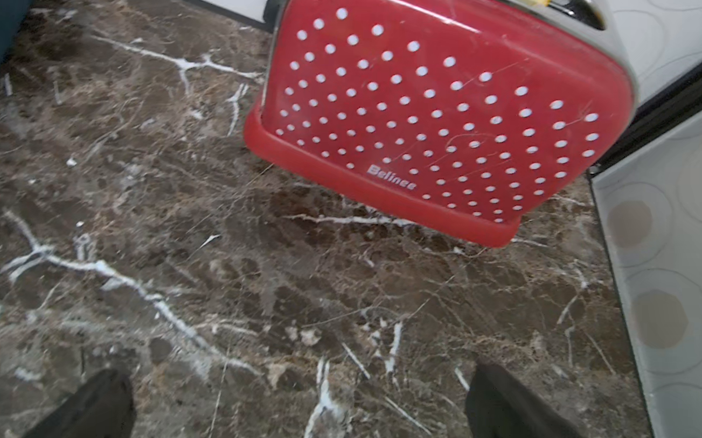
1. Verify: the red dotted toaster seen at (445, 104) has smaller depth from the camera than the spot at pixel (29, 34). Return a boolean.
True
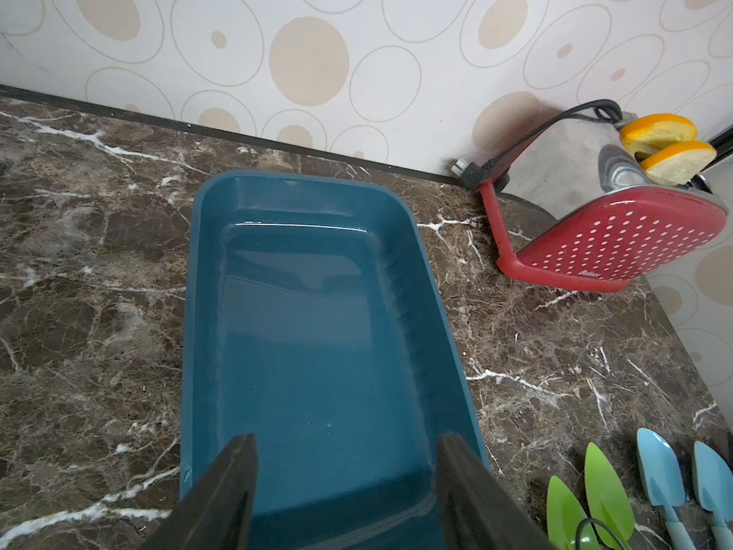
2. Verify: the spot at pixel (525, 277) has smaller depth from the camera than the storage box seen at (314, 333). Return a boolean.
False
